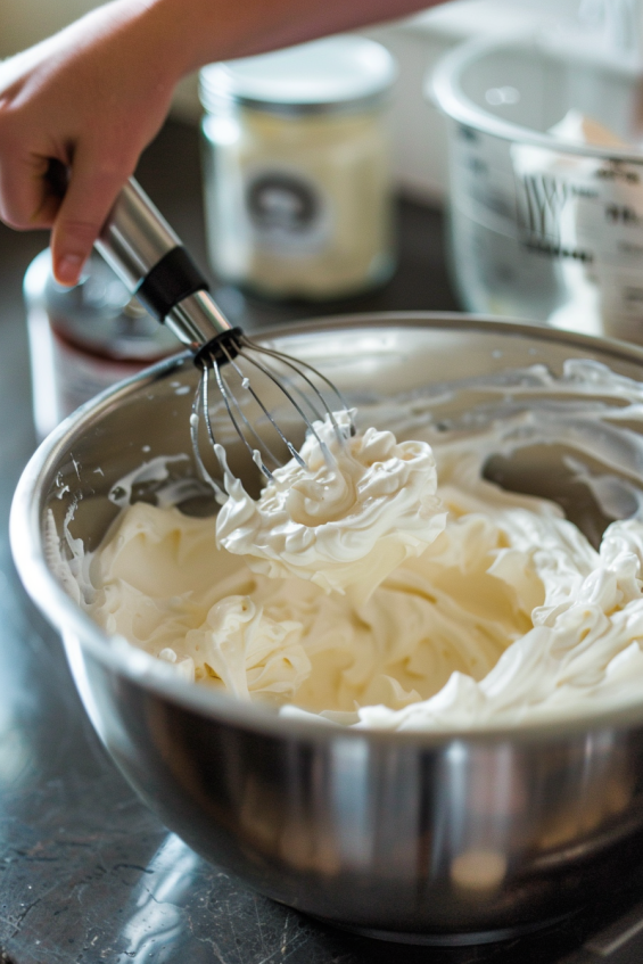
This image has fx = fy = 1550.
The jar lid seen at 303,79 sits 851 mm from the camera.
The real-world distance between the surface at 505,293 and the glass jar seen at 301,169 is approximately 136 mm.
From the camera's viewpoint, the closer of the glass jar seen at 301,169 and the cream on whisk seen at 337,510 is the cream on whisk.
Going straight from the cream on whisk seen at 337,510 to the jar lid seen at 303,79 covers 369 mm.
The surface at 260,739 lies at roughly 431 mm from the camera.
